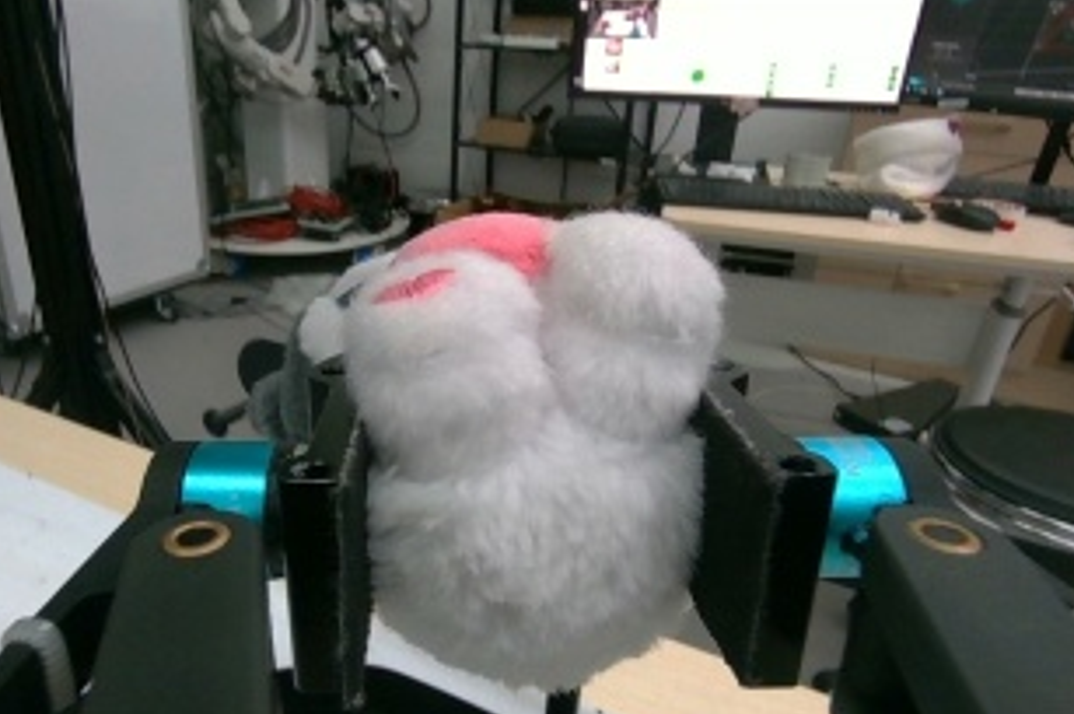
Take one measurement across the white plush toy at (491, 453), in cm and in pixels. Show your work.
True span ≈ 3.8 cm
Edges: (376, 453), (697, 453)
Span in the image = 697 − 376 = 321 px
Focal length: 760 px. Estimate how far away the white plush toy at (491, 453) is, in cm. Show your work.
Distance from the camera = focal length × true span ÷ span in the image = 760 × 3.8 ÷ 321 = 9.0 cm
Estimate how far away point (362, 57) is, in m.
2.89
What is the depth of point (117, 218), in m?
2.30
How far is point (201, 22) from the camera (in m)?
2.50
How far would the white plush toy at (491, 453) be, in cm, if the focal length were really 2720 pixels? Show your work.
Distance from the camera = focal length × true span ÷ span in the image = 2720 × 3.8 ÷ 321 = 32.2 cm
